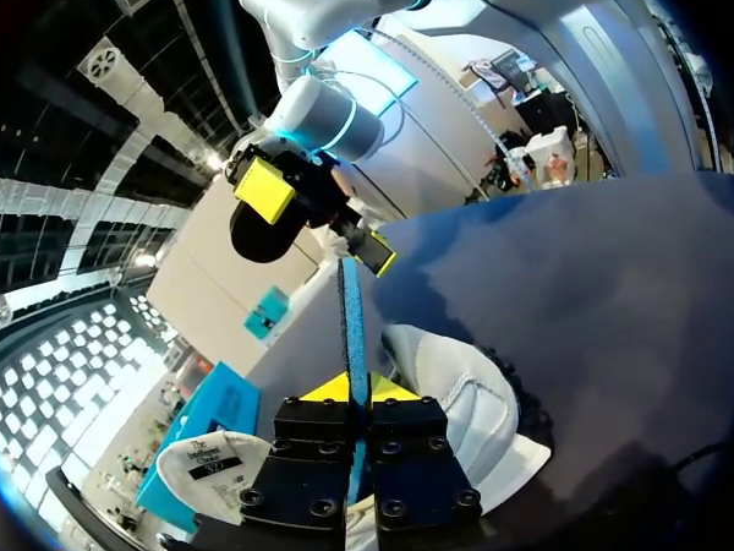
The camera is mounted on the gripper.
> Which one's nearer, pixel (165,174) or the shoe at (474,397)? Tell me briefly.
Of pixel (165,174) and the shoe at (474,397), the camera is closer to the shoe at (474,397).
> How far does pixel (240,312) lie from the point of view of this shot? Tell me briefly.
The distance between the lens and pixel (240,312) is 2.14m.
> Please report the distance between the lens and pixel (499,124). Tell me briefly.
In this image, the depth of pixel (499,124) is roughly 2.13m.
